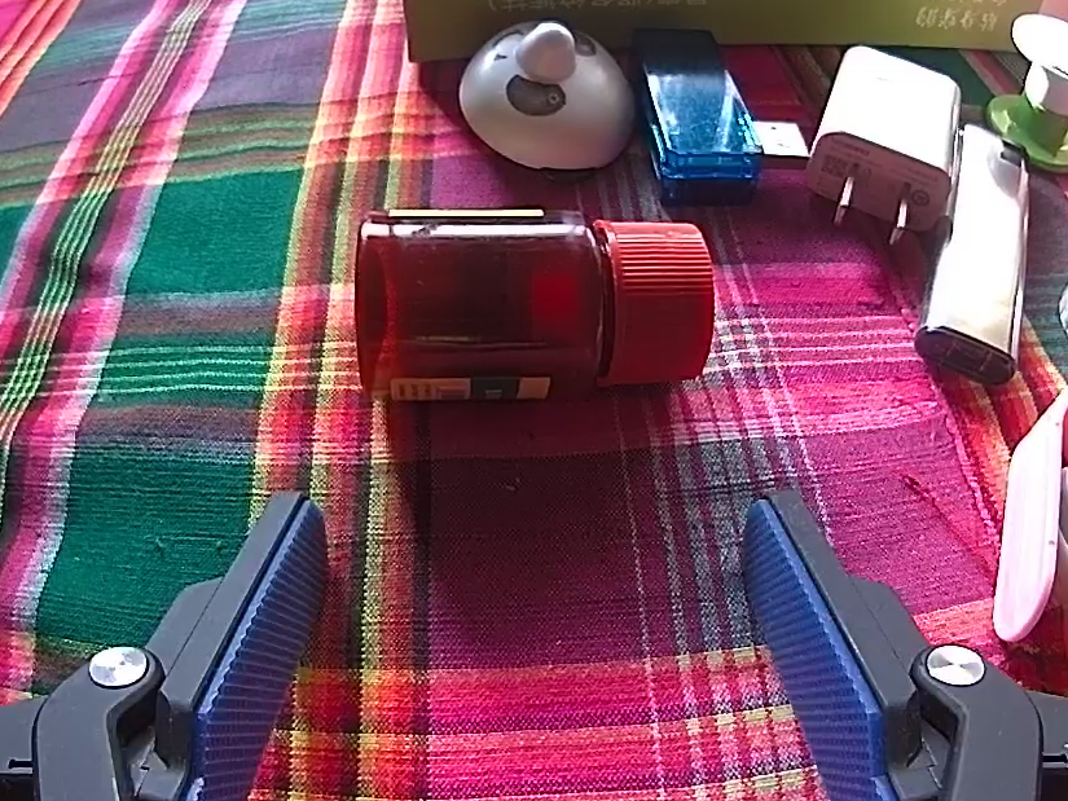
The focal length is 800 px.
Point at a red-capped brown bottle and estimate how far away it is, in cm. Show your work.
Pixel: (531, 303)
Edge pixels: (354, 305), (715, 305)
Apparent span = 715 - 354 = 361 px
Physical span ≈ 5.5 cm
Depth = focal length · physical span / apparent span = 800 · 5.5 / 361 = 12.2 cm
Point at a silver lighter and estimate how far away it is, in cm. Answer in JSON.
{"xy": [978, 264], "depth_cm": 14.7}
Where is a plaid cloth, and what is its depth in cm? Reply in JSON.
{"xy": [20, 329], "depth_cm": 15.0}
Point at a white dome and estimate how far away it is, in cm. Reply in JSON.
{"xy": [544, 89], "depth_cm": 16.9}
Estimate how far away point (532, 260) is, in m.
0.118
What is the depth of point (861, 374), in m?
0.142
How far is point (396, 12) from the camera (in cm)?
22.9
